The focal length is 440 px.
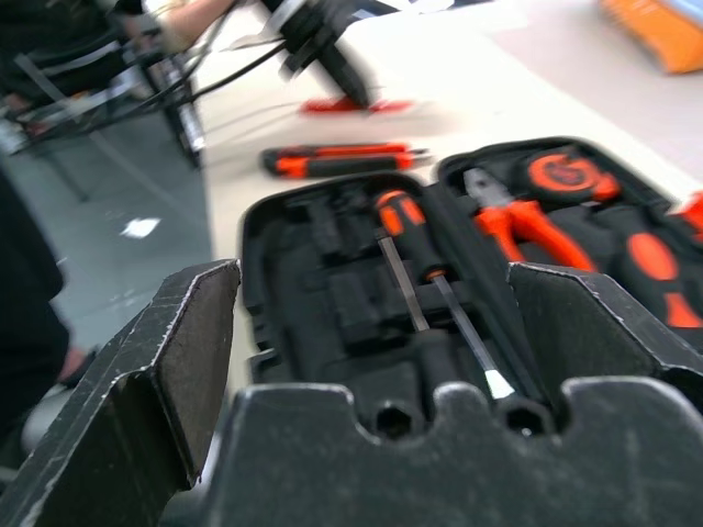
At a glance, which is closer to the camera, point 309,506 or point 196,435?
point 309,506

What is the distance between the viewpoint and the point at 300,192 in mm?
330

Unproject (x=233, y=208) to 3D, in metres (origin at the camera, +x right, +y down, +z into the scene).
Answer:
(-0.096, -0.045, 0.369)

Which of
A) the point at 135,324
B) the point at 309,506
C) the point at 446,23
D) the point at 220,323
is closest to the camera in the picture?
the point at 309,506

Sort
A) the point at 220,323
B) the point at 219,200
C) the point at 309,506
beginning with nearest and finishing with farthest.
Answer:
the point at 309,506 → the point at 220,323 → the point at 219,200

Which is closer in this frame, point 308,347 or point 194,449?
point 194,449

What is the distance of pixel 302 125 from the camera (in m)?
0.456

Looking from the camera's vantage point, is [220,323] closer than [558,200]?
Yes

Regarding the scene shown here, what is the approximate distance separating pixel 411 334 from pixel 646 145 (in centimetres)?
30.0

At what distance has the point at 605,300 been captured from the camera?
0.228ft

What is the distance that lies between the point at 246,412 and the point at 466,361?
201 millimetres

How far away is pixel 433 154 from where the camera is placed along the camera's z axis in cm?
40.0

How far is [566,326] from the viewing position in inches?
3.10

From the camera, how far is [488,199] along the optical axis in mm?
311

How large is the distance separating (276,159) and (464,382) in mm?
260

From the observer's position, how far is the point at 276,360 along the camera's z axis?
23.1 cm

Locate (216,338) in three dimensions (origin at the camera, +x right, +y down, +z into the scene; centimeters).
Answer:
(-2.5, 1.5, 8.3)

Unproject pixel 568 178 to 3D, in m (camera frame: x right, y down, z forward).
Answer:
(0.160, -0.060, 0.315)

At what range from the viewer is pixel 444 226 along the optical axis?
11.45 inches

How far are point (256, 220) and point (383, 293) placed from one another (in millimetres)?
115

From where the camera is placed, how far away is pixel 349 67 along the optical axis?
0.388 m

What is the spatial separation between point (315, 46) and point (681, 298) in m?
0.318
